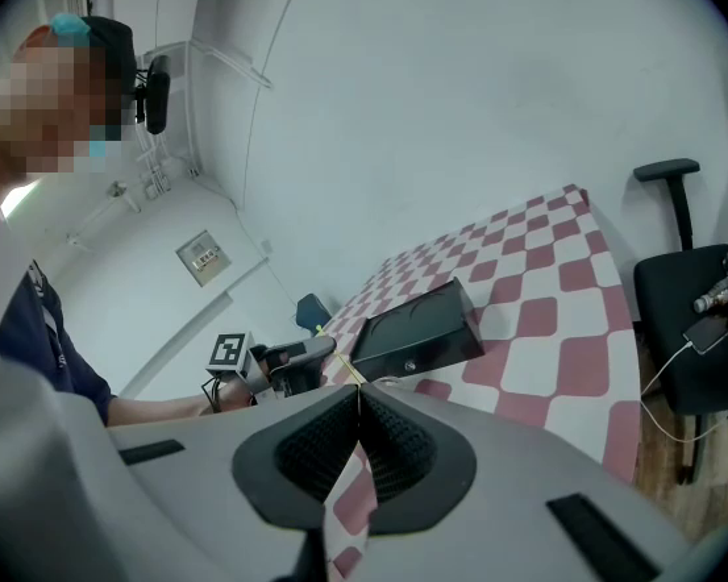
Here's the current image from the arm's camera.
Q: Am I right that the spot at pixel [532, 229] is closer to the camera than the spot at pixel [429, 375], or not? True or false?
A: False
Q: How much deeper does the spot at pixel [253, 258] sit in the image than the spot at pixel [340, 325] in cm? Just the number.
A: 142.3
Q: what is distance of the spot at pixel [221, 163] to the camera
Give it in cm. Just the number.
A: 164.8
Q: how far between the spot at pixel [253, 258] and the spot at pixel [340, 325]
Give it in cm. Just the number.
A: 198.3
Q: Is the spot at pixel [208, 258] further away from the camera than the spot at pixel [403, 120]? True or false?
A: True
